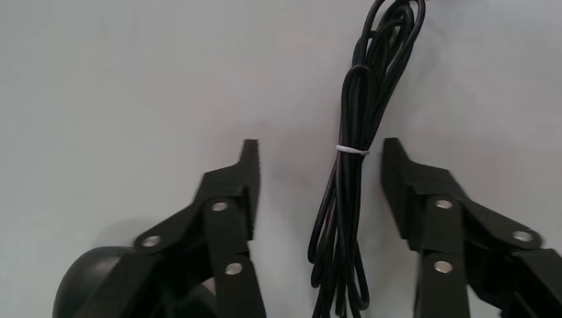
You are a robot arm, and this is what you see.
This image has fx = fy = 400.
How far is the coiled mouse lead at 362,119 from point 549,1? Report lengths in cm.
In the real scene, the coiled mouse lead at 362,119 and point 549,1 are separated by 9.7 centimetres, point to point.

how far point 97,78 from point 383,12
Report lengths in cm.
distance from point 97,78 to point 383,12 is roughly 14.9 centimetres

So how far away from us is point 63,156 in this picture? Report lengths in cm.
Measured from the camera, point 63,156 is 21.6 centimetres away.

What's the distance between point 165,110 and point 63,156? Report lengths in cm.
From point 165,110 to point 63,156 it is 6.3 centimetres.

